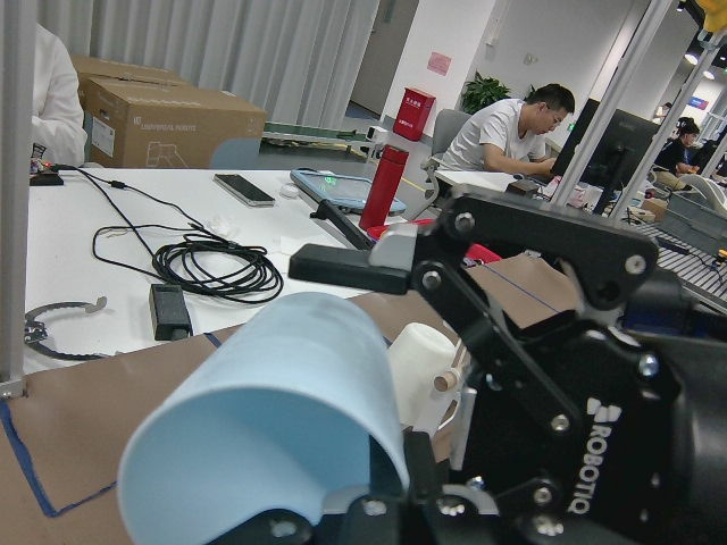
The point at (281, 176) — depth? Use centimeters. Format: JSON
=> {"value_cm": 150.5}
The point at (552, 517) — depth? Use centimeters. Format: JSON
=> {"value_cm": 10.6}
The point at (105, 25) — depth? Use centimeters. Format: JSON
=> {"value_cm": 306.4}
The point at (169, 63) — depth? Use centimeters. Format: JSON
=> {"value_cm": 345.1}
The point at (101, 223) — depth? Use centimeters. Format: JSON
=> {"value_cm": 97.4}
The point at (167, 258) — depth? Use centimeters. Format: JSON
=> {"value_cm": 91.6}
